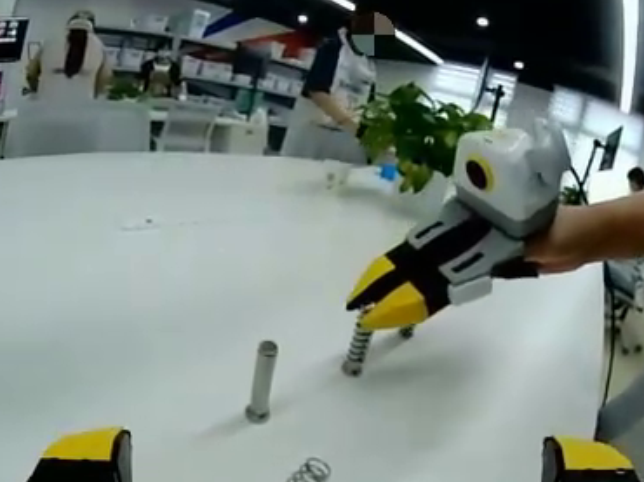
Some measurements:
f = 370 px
depth difference (the spot at pixel (608, 162) farther than the spot at pixel (540, 352)) ... 75.9 inches
measured distance the spot at pixel (608, 162) to the spot at pixel (495, 138) ... 120.9 inches
shallower of the spot at pixel (536, 361) and the spot at pixel (495, 138) ... the spot at pixel (495, 138)
the spot at pixel (453, 401) distance from viewpoint ... 10.6 inches
